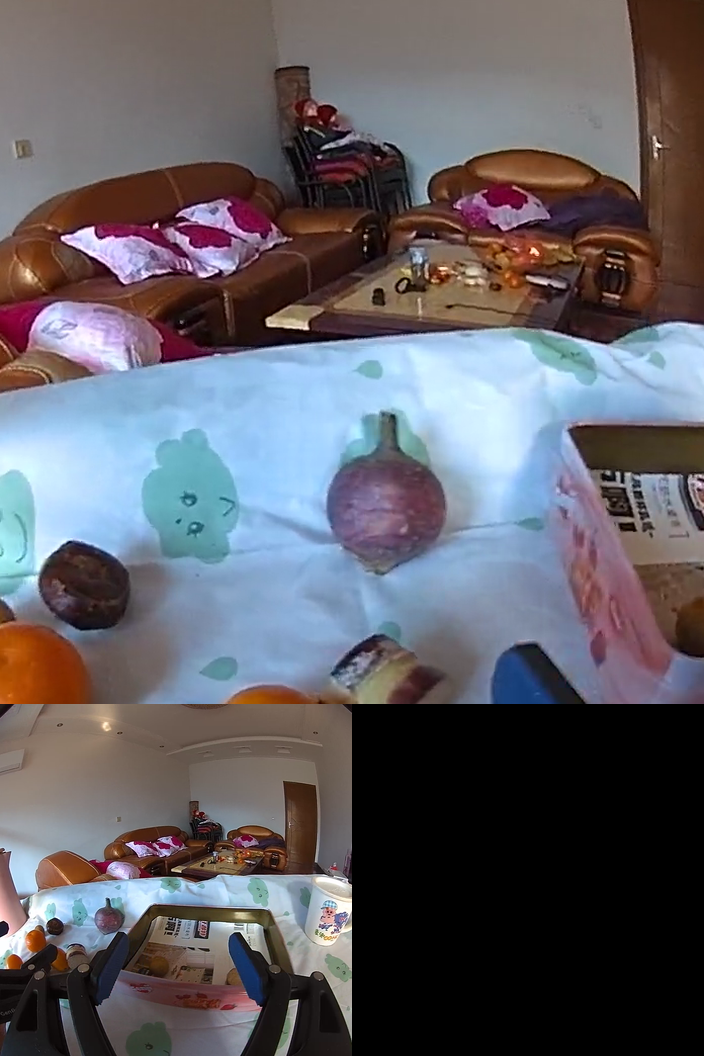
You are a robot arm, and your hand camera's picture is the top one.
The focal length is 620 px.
(1) Tell me the distance from the viewpoint to the point at <215, 128>. Round it.
Solution: 3.8 metres
(2) As seen in the photo, which lies farther from the camera: the purple beet-like root at pixel <386, 505> or the point at <416, 417>?
Solution: the point at <416, 417>
(3) Of the point at <565, 292> and the point at <447, 410>, which is a longer way from the camera?
Solution: the point at <565, 292>
